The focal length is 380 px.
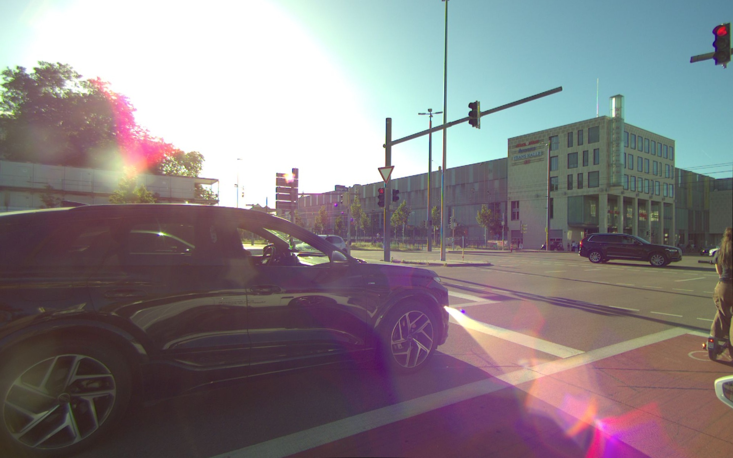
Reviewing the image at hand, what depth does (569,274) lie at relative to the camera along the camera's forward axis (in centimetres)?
1350

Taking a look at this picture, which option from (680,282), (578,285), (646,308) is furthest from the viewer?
(680,282)

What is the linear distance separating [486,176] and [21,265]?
81.0 m

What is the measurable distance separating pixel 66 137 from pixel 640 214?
89217 millimetres

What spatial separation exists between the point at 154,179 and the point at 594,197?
67500mm

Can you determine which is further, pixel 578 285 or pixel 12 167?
pixel 12 167

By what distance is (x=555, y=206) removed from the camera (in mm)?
66048

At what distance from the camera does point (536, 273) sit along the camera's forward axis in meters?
13.7

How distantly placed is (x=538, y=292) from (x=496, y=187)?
233ft

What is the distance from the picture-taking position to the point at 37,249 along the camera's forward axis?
8.27 ft

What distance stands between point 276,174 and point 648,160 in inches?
2753

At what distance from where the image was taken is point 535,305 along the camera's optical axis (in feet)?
25.0

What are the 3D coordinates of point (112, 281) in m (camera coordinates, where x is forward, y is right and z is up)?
(2.61, -1.78, -0.33)

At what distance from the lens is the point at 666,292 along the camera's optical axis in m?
9.71

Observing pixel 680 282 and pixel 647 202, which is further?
pixel 647 202

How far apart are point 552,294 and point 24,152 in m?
57.2

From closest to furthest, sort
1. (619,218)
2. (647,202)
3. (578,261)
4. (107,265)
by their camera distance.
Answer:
(107,265) → (578,261) → (619,218) → (647,202)

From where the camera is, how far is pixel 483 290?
9417 mm

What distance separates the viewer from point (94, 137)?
176 feet

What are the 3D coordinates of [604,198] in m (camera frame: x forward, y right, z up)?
(60.33, 37.72, 5.14)

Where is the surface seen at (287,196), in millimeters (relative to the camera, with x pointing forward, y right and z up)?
(32989, -7202, 2946)

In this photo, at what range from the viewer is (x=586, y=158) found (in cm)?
6200
